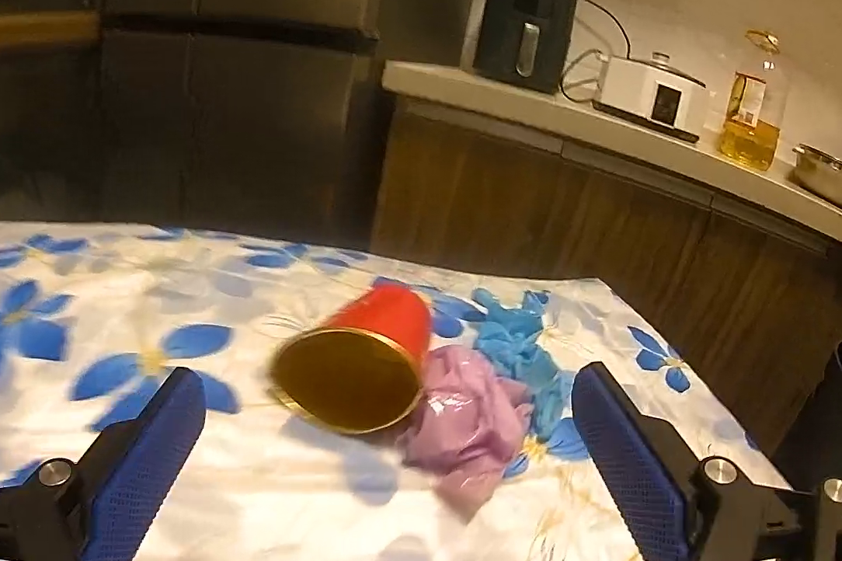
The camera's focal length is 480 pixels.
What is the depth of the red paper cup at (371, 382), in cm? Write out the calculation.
Physical span: about 6.3 cm
Edges: (331, 316), (398, 426)
Apparent span = sqrt((398 - 331)^2 + (426 - 316)^2) = 129 px
Depth = focal length * physical span / apparent span = 480 * 6.3 / 129 = 23.4 cm
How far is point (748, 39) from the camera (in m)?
0.855
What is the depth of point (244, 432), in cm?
22.0
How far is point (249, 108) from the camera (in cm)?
82.2
